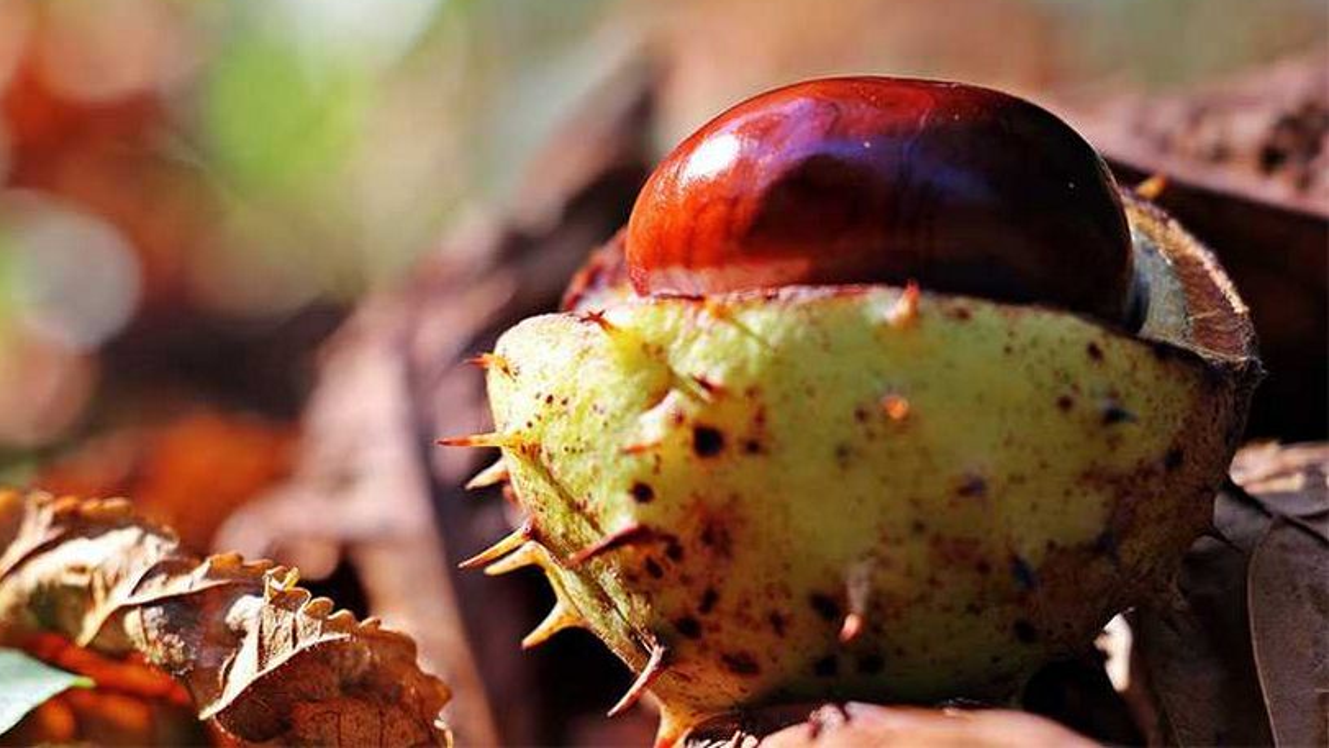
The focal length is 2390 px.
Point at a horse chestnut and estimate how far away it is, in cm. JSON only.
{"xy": [884, 200], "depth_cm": 16.2}
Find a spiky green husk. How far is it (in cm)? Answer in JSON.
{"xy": [856, 484], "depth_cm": 15.5}
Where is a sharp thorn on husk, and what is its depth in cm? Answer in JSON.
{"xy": [613, 543], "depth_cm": 16.0}
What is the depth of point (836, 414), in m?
0.155
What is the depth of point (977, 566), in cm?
15.6
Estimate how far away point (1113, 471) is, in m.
0.158
